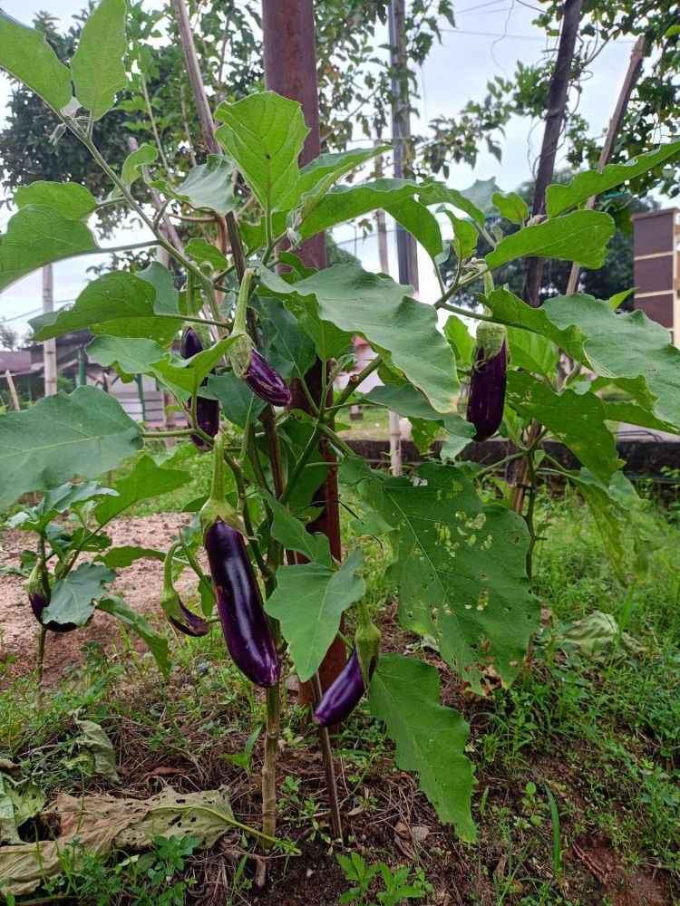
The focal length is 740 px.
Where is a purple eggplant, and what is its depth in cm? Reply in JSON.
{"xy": [241, 606], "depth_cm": 60.5}
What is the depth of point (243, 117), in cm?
53.0
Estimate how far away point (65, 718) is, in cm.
93.0
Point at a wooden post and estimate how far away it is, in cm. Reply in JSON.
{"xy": [614, 132], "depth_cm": 129.4}
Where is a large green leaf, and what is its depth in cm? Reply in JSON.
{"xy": [456, 565], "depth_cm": 65.0}
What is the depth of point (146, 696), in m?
1.031
